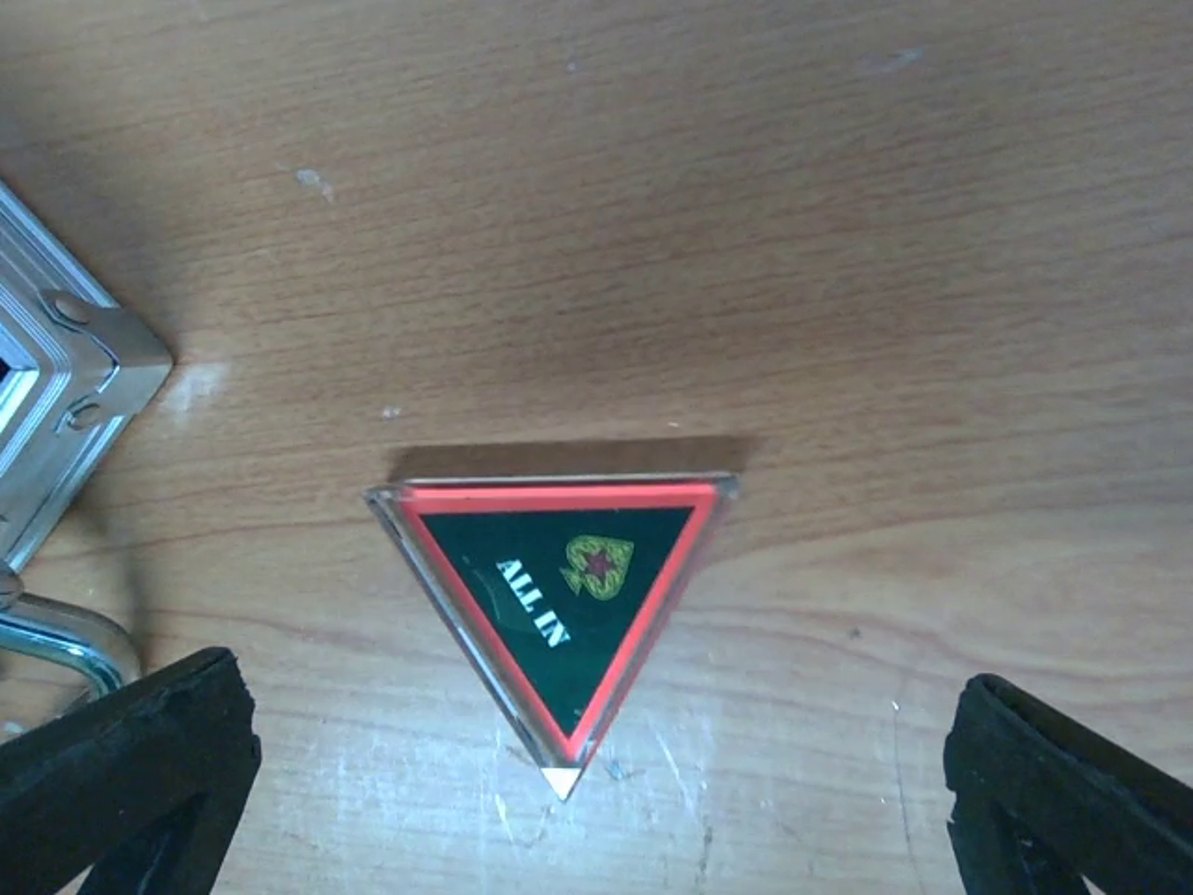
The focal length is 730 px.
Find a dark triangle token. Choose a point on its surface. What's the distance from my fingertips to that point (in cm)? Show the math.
Where the fingertips would meet: at (607, 692), depth ≈ 9.6 cm
Dark triangle token: at (552, 577), depth ≈ 13.6 cm
Ahead = object depth - fingertip depth = 13.6 - 9.6 = 4.0 cm
Right of the fingertips ≈ -1.0 cm
Down from the fingertips ≈ -0.8 cm
Total distance = √(ahead² + right² + down²) = √(4.0² + (-1.0)² + (-0.8)²) = 4.2 cm
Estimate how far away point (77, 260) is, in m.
0.151
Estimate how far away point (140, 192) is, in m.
0.146
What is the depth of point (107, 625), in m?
0.151
